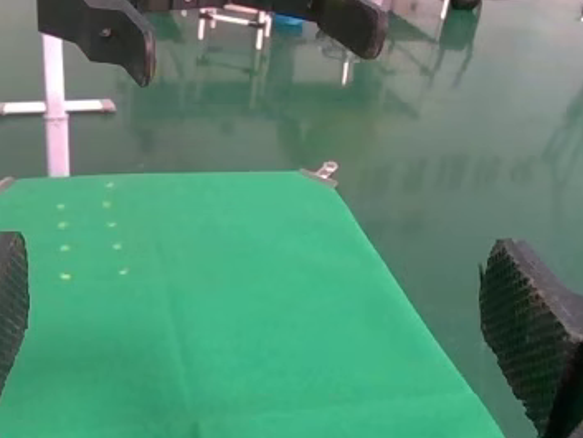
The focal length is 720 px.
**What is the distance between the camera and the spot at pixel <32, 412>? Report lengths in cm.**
81.5 cm.

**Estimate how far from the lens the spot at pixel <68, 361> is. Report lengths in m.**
0.891 m.

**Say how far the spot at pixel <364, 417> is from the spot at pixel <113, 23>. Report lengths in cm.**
67.5 cm.

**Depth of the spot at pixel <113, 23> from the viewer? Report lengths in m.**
0.291 m.

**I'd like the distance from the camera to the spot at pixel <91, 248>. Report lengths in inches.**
43.5 in.

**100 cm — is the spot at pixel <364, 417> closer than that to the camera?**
Yes.

